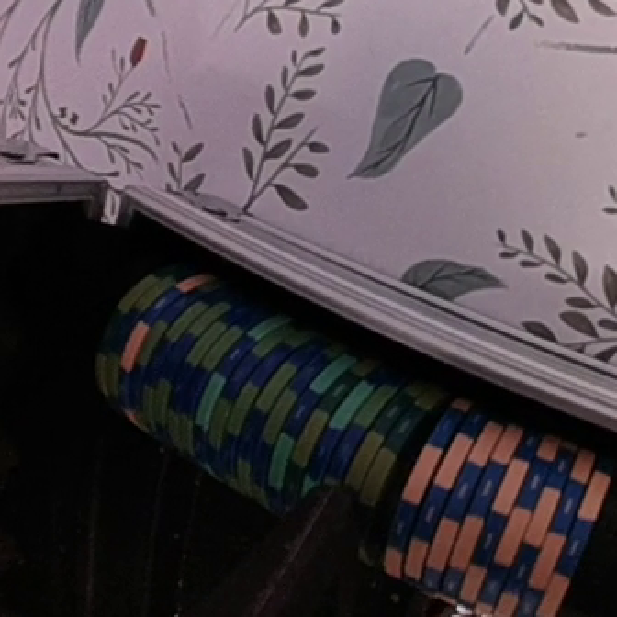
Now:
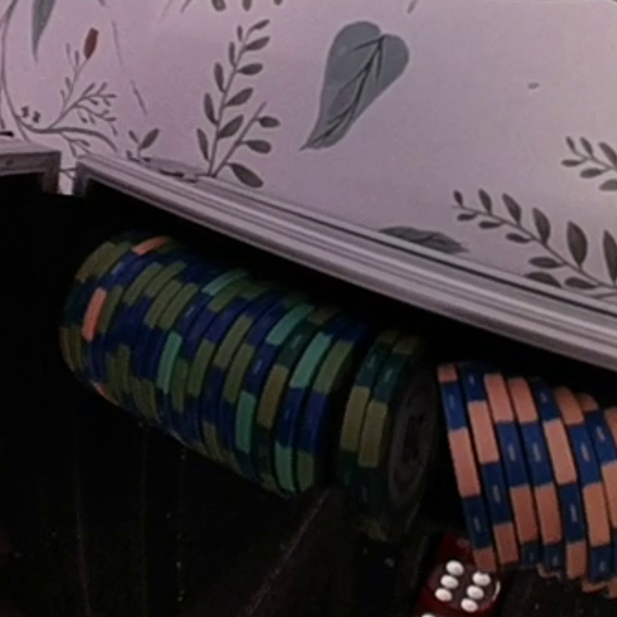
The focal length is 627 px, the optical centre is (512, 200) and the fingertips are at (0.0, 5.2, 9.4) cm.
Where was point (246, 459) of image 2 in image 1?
[276, 495]
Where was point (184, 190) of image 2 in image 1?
[227, 230]
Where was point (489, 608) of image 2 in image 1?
out of view
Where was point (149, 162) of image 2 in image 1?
[194, 197]
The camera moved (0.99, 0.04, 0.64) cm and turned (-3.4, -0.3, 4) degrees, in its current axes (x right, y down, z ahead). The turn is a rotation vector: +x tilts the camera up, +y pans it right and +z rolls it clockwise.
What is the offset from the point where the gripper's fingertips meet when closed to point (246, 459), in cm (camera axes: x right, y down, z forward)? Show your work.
Same point in image 1: (276, 495)
Lens distortion: too large to triangulate
Depth by eye ≈ 9.5 cm
Right of the camera ≈ -4.6 cm
Down from the camera ≈ 4.5 cm
Offset = (right, down, depth) - fingertips = (-4.6, 4.5, 9.5) - (0.0, 5.2, 9.4) = (-4.6, -0.7, 0.1) cm
Between the fingers? maybe
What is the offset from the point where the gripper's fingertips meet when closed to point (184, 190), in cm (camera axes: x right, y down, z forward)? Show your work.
Same point in image 1: (227, 230)
Lens distortion: too large to triangulate
Depth by eye ≈ 11.0 cm
Right of the camera ≈ -6.3 cm
Down from the camera ≈ -0.2 cm
Offset = (right, down, depth) - fingertips = (-6.3, -0.2, 11.0) - (0.0, 5.2, 9.4) = (-6.3, -5.4, 1.6) cm
Between the fingers? no
